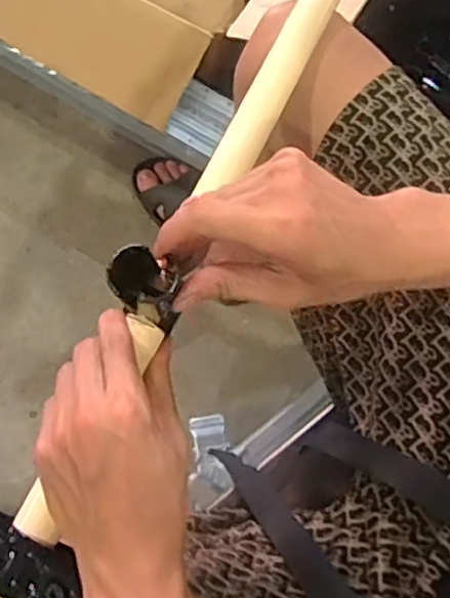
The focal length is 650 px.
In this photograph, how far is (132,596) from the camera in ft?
1.115

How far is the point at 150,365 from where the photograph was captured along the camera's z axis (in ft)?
1.313

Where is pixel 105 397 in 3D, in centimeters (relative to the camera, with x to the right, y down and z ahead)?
(-6.4, 5.0, 34.7)

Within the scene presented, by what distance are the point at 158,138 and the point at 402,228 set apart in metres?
0.526

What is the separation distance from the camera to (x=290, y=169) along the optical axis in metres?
0.344

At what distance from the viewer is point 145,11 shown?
0.762m

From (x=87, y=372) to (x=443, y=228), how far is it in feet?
0.698

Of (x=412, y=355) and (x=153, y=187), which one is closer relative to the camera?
(x=412, y=355)

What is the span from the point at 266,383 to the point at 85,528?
58.6cm

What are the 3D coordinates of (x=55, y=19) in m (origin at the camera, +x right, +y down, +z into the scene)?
(-0.216, -0.359, 0.778)

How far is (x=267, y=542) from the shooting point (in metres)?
0.481

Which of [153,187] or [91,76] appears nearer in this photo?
[91,76]

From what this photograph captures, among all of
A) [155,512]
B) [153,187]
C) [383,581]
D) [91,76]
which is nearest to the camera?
[155,512]

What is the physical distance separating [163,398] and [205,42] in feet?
1.733

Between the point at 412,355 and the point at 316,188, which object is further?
the point at 412,355

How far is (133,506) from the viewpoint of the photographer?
34.0 centimetres

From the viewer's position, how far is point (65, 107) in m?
0.959

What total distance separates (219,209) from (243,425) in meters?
0.629

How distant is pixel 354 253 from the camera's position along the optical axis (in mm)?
348

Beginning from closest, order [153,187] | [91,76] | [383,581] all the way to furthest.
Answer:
[383,581]
[91,76]
[153,187]

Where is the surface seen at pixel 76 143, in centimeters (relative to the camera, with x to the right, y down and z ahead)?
(-22.6, -23.7, 94.9)

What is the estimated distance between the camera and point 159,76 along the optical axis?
77.7 cm

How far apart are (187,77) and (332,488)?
48.7 cm
